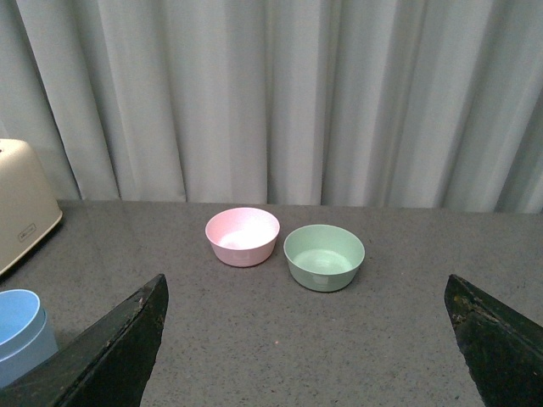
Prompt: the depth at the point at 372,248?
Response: 57.3 cm, roughly.

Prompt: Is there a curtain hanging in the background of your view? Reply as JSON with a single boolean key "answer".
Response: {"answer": true}

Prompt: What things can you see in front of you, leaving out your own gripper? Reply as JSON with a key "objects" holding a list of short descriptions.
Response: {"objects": ["pink cup or bowl", "green cup or bowl", "blue round container", "cream-colored object with rounded edges", "grey curtain", "grey tabletop"]}

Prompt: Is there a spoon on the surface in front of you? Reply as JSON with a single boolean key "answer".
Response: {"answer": false}

